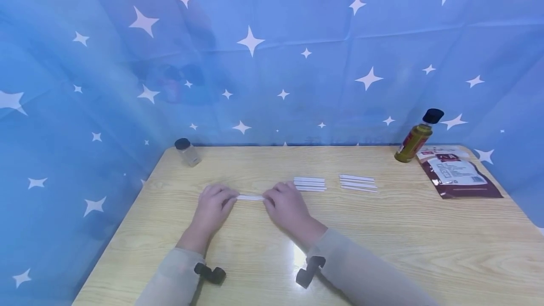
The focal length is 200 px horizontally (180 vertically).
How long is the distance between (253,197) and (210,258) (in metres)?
0.190

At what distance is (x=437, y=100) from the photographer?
20.53 inches

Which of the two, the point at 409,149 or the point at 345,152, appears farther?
the point at 345,152

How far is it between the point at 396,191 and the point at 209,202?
48.5cm

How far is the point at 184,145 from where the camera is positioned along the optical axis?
23.87 inches

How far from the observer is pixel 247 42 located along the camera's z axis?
444 millimetres

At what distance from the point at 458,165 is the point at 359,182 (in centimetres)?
26.7

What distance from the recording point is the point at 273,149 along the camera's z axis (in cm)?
67.5

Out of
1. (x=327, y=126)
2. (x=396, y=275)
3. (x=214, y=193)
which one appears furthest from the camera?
(x=327, y=126)

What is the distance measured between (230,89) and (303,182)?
35.3 cm

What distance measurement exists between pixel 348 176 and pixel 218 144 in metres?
0.445

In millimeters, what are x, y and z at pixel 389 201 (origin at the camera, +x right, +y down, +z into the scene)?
(314, 137, 513)

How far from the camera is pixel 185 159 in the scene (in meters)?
0.637

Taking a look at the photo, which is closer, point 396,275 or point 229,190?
point 396,275

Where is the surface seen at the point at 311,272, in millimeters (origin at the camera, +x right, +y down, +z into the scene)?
(90, 264, 400)

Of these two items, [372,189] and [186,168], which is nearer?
[372,189]

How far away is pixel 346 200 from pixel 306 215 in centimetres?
13.8

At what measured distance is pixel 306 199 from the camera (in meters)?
0.536

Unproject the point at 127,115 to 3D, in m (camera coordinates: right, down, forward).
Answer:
(-0.388, -0.115, 0.559)

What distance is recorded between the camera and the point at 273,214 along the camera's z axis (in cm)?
49.0

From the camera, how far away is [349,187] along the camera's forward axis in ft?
1.809

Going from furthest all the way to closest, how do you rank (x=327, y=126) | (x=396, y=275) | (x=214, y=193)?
(x=327, y=126) > (x=214, y=193) > (x=396, y=275)

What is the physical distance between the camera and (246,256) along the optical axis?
45.8 cm
